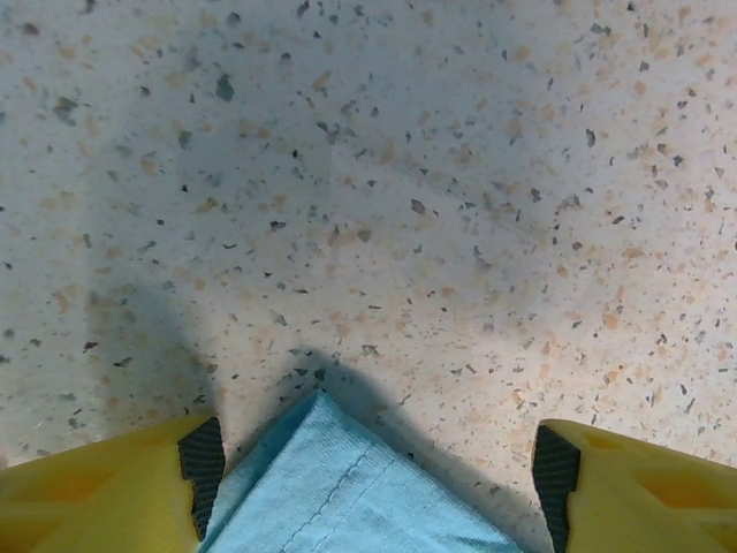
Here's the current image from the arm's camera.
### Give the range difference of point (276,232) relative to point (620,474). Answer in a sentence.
The depth gap between point (620,474) and the farther point (276,232) is 2.6 centimeters.

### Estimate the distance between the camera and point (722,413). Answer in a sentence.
In camera coordinates, point (722,413) has a depth of 13.2 centimeters.

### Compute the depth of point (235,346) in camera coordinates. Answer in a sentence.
Seen from the camera, point (235,346) lies at a depth of 9.4 centimeters.

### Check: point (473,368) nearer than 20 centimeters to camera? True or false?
true

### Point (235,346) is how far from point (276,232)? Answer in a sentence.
The Euclidean distance from point (276,232) to point (235,346) measures 2.6 centimeters.

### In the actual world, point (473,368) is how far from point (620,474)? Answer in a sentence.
From point (473,368) to point (620,474) it is 4.5 centimeters.

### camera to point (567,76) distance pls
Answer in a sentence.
The image puts point (567,76) at a depth of 9.8 centimeters.

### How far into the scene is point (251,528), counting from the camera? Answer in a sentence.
The distance between the camera and point (251,528) comes out to 10.2 centimeters.

